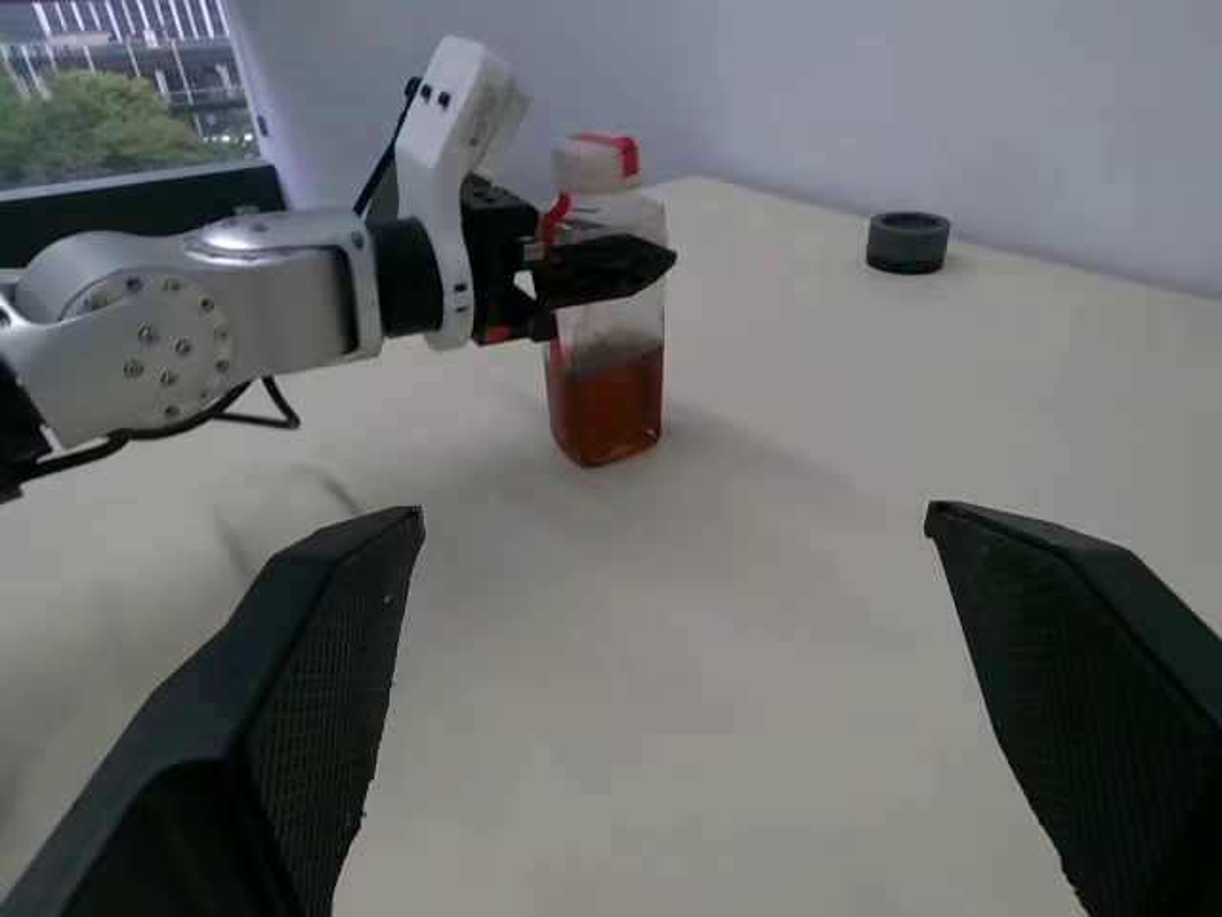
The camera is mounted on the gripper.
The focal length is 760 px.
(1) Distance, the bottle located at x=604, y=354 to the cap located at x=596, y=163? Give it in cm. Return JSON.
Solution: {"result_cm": 9.1}
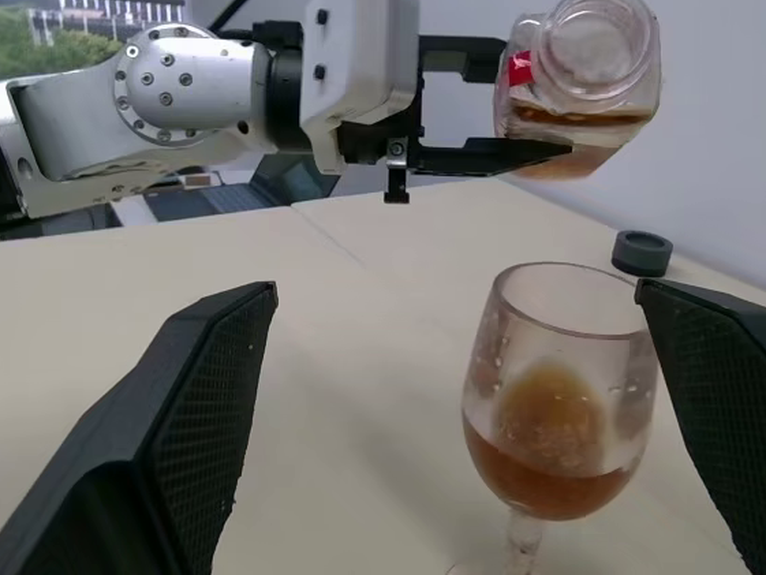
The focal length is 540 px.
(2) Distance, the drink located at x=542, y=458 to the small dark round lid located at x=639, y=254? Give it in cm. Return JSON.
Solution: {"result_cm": 48.2}
